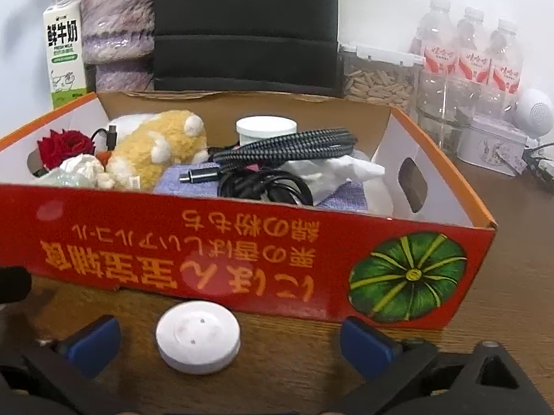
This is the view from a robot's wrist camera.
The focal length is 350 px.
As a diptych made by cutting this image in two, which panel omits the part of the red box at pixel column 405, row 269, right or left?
Left.

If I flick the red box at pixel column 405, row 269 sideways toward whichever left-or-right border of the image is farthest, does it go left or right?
Left.

